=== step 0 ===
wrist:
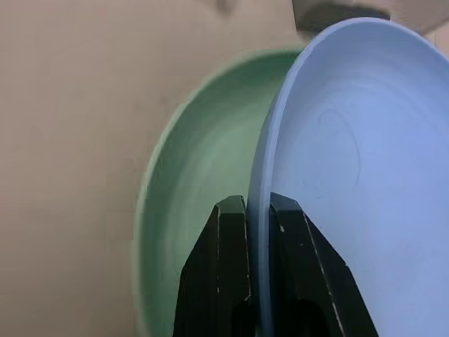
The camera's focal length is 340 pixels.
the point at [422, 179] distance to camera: 154 millimetres.
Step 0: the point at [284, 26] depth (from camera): 187 millimetres.
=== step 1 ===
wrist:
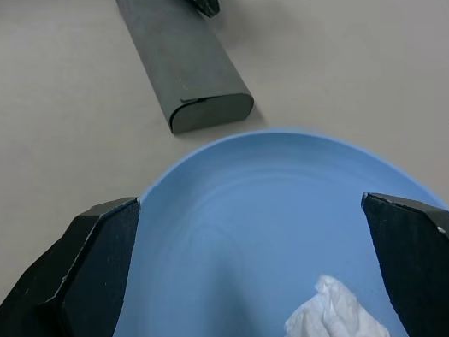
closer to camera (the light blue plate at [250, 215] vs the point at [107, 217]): The point at [107, 217].
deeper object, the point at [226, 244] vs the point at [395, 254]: The point at [226, 244].
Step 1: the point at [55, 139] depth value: 167 millimetres.
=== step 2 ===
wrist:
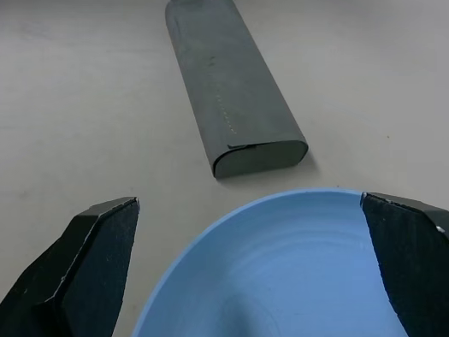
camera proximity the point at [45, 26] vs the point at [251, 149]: The point at [251, 149].
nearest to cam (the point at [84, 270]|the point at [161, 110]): The point at [84, 270].
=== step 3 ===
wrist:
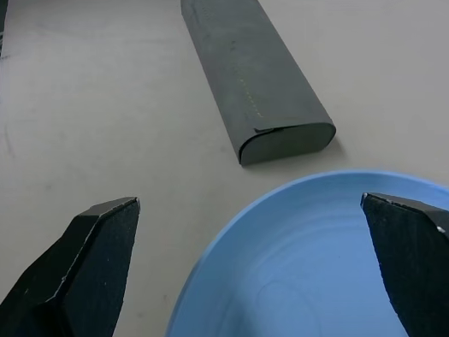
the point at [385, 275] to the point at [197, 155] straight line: 103 millimetres.
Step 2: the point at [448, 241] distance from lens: 67 millimetres.
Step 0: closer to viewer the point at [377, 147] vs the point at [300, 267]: The point at [300, 267].
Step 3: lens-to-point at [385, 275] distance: 87 millimetres.
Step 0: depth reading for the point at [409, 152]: 154 millimetres.
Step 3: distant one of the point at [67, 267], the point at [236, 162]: The point at [236, 162].
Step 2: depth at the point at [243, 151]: 158 millimetres.
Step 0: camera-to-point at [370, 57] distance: 137 millimetres.
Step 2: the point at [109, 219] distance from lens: 74 millimetres.
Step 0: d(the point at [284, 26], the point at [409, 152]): 93 millimetres.
